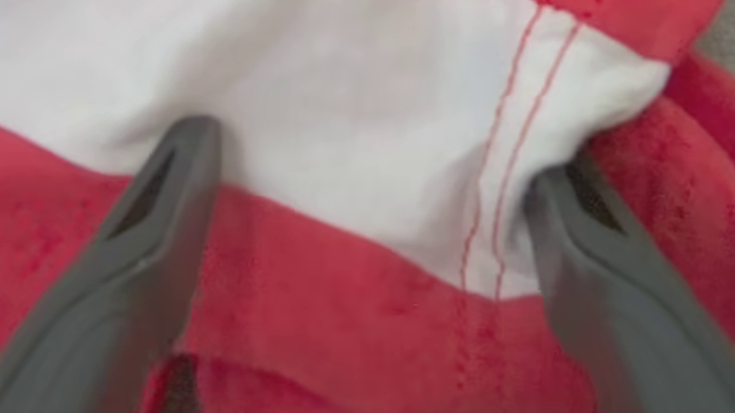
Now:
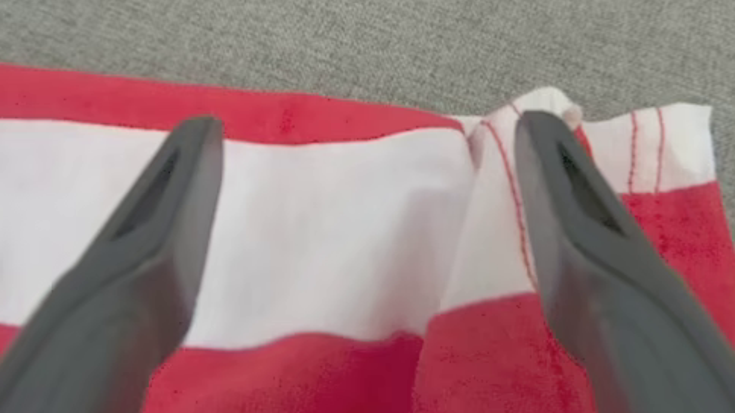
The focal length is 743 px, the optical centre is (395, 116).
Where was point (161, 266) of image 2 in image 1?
on the gripper
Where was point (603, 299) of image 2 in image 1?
on the gripper
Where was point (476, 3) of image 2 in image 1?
out of view
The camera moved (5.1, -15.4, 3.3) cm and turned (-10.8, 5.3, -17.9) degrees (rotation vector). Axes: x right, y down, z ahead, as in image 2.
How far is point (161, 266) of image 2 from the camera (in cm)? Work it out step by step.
Match in image 1: it moves with the camera, so can't triangulate
Estimated depth ≈ 8.1 cm
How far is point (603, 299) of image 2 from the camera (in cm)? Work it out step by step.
Match in image 1: it moves with the camera, so can't triangulate
Estimated depth ≈ 7.7 cm
